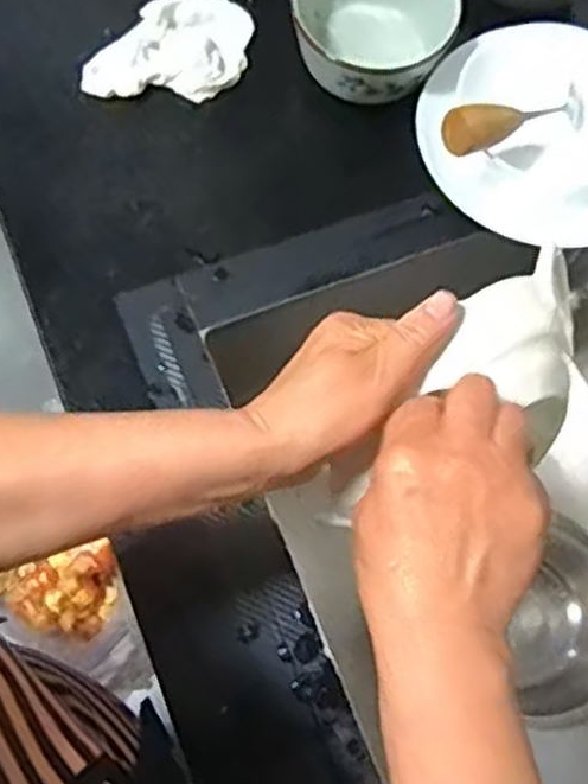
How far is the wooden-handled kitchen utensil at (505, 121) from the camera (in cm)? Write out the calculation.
Opposite edges: (440, 136), (581, 104)
Physical span ≈ 10.3 cm
Apparent span = √((581 - 440)² + (136 - 104)²) = 145 px
Focal length ≈ 860 px
Depth = focal length × physical span / apparent span = 860 × 10.3 / 145 = 61.1 cm
